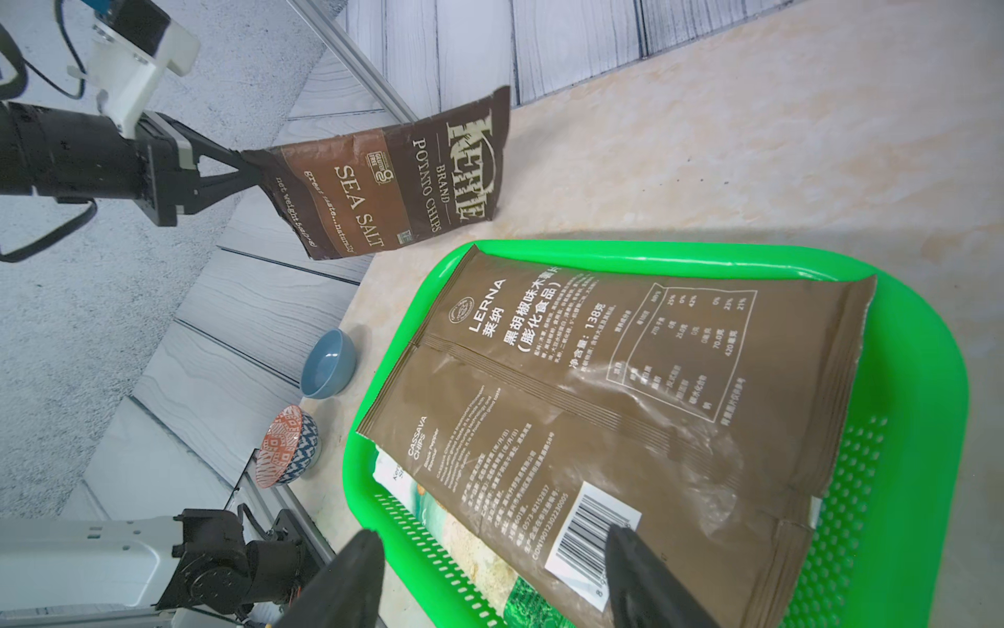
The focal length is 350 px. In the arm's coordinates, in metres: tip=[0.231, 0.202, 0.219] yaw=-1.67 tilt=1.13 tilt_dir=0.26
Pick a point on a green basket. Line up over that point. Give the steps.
Green basket: pixel (869, 572)
Where the gripper would land: (676, 556)
Gap right in the image ≈ 0.086 m
Gap up in the image ≈ -0.007 m
Image right, in the arm's axes = (cos(yaw), sin(yaw)) = (cos(-1.67), sin(-1.67)) = (-0.099, -0.995)
Image up, in the arm's axes = (-sin(yaw), cos(yaw)) = (0.995, -0.099)
Move = gap right · image right + gap up · image up = 0.086 · (-0.099, -0.995) + (-0.007) · (0.995, -0.099) = (-0.015, -0.085) m
Goal = tip + move = (0.231, 0.202) + (-0.015, -0.085) = (0.216, 0.117) m
Distance to move = √((-0.015)² + (-0.085)²) = 0.086 m
Already lined up (within 0.02 m)? 0.086 ≥ 0.02, so no
